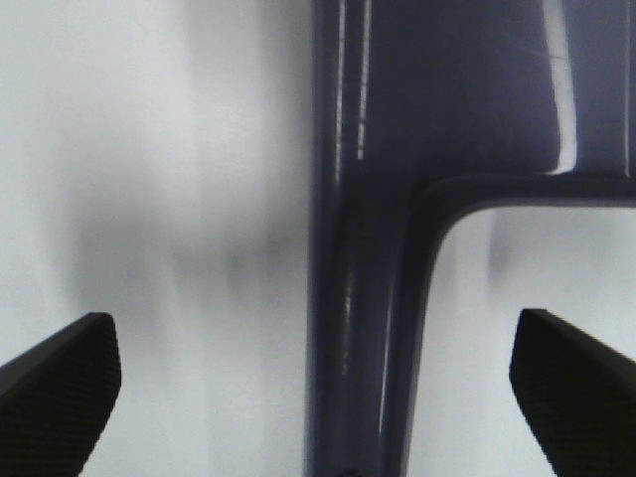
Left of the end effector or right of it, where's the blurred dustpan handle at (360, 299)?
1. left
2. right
2. right
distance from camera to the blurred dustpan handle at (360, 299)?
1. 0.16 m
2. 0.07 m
1. 0.16 m
